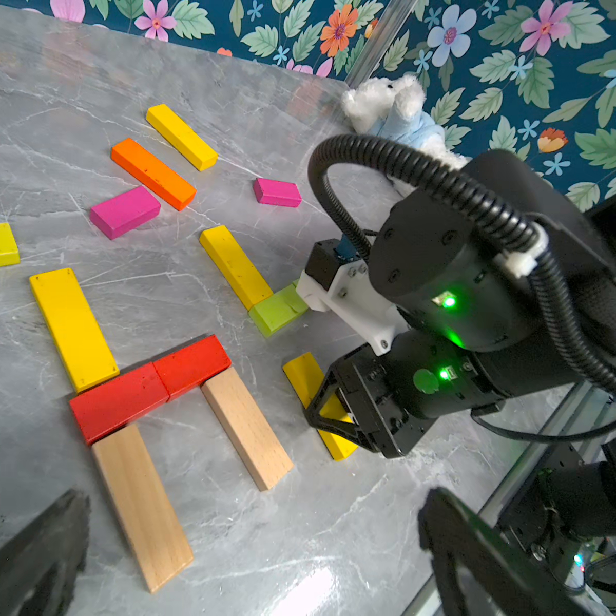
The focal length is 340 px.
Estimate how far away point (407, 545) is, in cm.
29.8
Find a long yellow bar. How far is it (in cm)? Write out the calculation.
Location: (72, 328)
Edge pixels: (49, 272), (99, 383)
Size in pixels = √((99 − 49)² + (383 − 272)²) = 122 px
True size ≈ 9.1 cm
Depth = focal length × true size / size in pixels = 340 × 9.1 / 122 = 25.4 cm
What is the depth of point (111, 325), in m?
0.278
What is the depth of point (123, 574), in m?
0.208
